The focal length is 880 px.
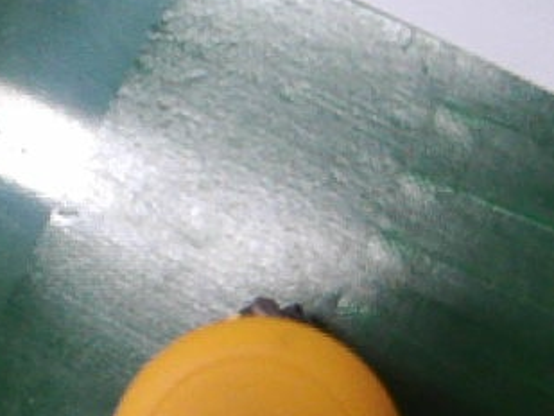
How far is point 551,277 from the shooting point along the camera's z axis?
178 mm

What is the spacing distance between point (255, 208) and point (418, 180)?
34 mm

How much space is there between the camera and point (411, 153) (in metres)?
0.184

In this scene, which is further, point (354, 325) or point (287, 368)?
point (354, 325)

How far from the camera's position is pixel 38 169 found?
0.625ft

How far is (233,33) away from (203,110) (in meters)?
0.018

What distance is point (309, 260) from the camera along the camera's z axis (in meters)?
0.183

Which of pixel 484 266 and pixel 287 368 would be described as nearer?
pixel 287 368

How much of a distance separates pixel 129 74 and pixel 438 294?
8.1cm

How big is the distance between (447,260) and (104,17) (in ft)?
0.296

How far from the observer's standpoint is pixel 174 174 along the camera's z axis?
7.39 inches

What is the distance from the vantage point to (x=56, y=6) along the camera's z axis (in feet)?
0.640

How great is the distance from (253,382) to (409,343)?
74 millimetres

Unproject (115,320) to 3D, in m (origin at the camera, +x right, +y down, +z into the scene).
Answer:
(-0.034, 0.024, 0.185)

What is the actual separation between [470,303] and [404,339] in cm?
1.5

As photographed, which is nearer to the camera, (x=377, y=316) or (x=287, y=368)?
(x=287, y=368)

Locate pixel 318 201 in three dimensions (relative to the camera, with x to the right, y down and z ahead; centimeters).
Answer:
(0.9, -0.1, 18.4)

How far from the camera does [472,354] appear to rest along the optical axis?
0.583ft

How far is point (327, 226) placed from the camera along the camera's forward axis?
0.183 metres

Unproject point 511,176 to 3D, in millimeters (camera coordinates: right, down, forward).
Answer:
(48, -6, 182)

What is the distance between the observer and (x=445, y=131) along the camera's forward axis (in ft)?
0.603
